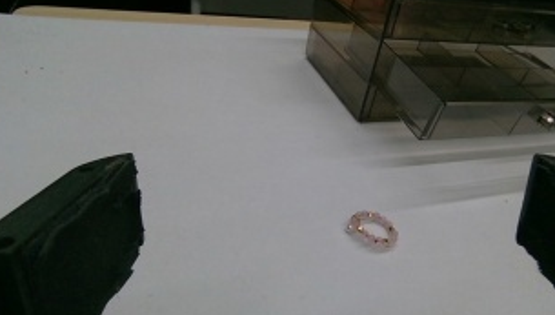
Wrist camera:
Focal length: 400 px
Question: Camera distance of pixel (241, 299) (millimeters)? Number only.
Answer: 181

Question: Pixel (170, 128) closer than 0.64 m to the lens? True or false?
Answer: true

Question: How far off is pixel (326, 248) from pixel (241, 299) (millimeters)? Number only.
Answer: 55

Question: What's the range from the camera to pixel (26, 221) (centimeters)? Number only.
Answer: 6

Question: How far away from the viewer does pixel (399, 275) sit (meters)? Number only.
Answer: 0.20

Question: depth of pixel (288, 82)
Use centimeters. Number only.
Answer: 37

